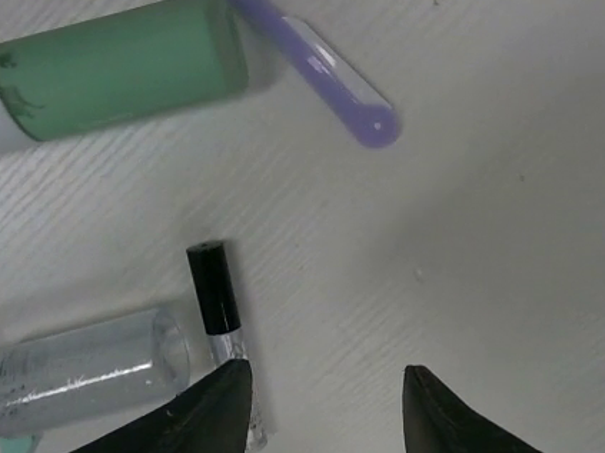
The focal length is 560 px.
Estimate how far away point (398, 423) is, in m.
0.248
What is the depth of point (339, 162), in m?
0.204
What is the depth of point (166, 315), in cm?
21.7
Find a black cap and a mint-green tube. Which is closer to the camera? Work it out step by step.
Black cap: at (209, 266), depth ≈ 20.6 cm
Mint-green tube: at (152, 59), depth ≈ 16.2 cm
Compare the depths: 16.2 < 20.6
Answer: mint-green tube
